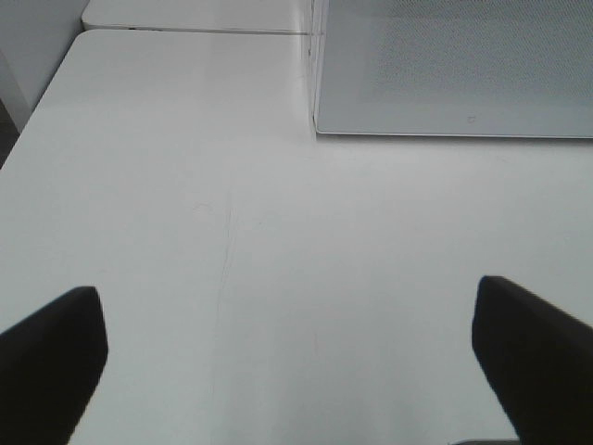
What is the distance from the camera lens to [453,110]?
51.4cm

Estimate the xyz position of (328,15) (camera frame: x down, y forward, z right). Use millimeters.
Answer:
(-174, 429, 31)

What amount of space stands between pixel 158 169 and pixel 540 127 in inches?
17.25

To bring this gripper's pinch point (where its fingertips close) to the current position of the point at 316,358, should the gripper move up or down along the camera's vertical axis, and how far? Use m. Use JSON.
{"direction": "down", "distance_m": 0.094}

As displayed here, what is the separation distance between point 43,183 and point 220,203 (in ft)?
0.633

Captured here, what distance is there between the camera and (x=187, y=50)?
0.670 metres

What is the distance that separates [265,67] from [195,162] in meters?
0.208

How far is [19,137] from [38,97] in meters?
0.073

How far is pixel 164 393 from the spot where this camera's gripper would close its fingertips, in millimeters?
274

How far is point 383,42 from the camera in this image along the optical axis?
0.449 metres

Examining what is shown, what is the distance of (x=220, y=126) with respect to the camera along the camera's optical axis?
55.9cm

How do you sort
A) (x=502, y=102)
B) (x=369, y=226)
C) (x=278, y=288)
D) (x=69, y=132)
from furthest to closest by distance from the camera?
(x=69, y=132), (x=502, y=102), (x=369, y=226), (x=278, y=288)

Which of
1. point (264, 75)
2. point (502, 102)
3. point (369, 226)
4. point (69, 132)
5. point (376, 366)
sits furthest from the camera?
point (264, 75)

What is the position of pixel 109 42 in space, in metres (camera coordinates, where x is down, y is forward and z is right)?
(-0.236, 0.679, -0.272)

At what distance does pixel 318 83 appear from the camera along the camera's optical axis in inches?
19.27

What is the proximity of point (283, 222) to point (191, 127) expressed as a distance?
0.606 feet

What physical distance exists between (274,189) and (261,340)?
171 mm

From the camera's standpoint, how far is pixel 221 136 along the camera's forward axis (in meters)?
0.547

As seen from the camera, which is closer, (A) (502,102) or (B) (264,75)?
(A) (502,102)

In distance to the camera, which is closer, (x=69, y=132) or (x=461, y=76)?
(x=461, y=76)

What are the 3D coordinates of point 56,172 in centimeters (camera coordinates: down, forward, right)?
(-3.2, 50.2, -25.9)

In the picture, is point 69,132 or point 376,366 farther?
point 69,132

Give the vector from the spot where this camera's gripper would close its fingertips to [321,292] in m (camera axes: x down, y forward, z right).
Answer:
(0.049, 0.290, 0.024)

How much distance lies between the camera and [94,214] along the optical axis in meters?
0.464

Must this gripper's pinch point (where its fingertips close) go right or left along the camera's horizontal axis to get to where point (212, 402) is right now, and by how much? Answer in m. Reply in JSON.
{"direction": "left", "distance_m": 0.062}

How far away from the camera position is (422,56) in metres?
0.458

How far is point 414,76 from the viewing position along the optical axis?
47.8cm
